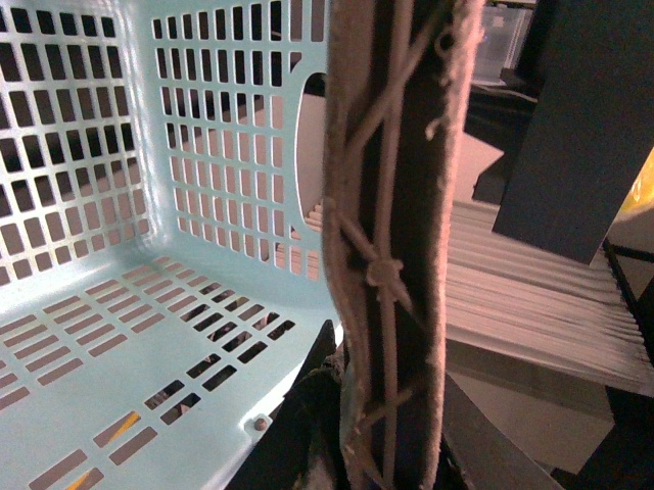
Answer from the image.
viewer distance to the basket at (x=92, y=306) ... 30 cm
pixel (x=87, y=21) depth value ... 29 cm
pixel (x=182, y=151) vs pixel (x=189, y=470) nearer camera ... pixel (x=189, y=470)
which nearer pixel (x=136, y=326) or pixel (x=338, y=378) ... pixel (x=338, y=378)
